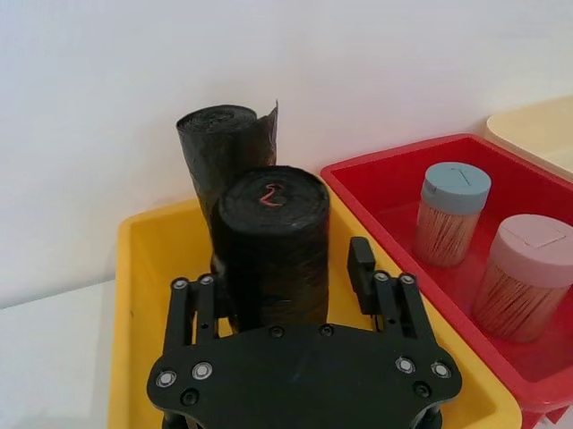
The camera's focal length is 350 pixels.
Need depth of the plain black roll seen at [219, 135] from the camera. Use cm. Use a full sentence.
The range from the camera to the plain black roll seen at [219, 135] is 19.4 centimeters.
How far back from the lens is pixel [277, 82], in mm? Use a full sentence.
Relative to the camera, pixel [277, 82] sits at a depth of 298 millimeters.
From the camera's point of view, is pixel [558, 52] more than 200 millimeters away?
yes
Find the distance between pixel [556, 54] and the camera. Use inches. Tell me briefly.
The camera is separated from pixel [556, 54] by 14.9 inches.
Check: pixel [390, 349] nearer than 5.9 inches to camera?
yes
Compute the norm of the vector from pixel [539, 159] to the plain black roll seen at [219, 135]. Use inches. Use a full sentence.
The direct distance between pixel [539, 159] and the plain black roll seen at [219, 135] works out to 11.3 inches.
